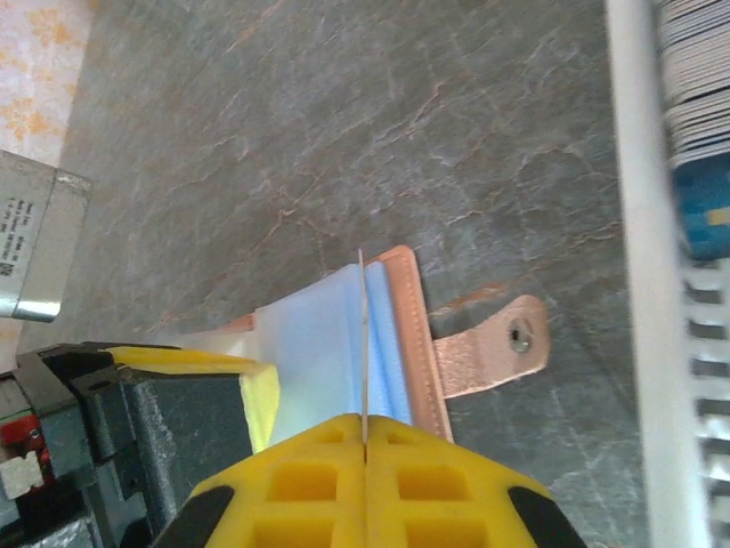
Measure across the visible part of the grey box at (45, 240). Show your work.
Real size ≈ 4.3 cm
Edges: (45, 164), (45, 321)
Size in pixels = 321 − 164 = 157 px
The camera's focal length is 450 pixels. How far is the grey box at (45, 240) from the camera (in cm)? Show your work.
Distance from the camera = focal length × real size / size in pixels = 450 × 4.3 / 157 = 12.3 cm
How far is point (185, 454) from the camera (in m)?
0.14
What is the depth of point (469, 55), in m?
0.19
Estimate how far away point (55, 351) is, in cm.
16.0
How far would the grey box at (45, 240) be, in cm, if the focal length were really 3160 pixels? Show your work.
Distance from the camera = focal length × real size / size in pixels = 3160 × 4.3 / 157 = 86.5 cm
